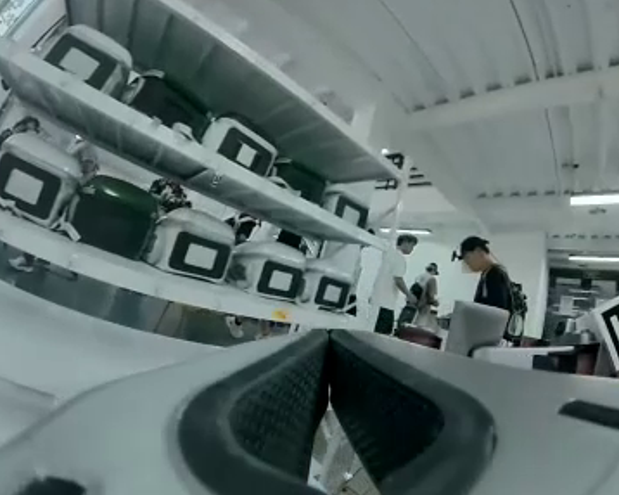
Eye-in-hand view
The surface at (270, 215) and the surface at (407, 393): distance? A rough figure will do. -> Taking depth into account, the surface at (270, 215) and the surface at (407, 393) are 1.5 meters apart.
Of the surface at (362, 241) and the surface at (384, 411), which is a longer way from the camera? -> Of the surface at (362, 241) and the surface at (384, 411), the more distant from the viewpoint is the surface at (362, 241).
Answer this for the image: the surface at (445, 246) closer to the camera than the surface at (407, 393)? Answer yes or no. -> no
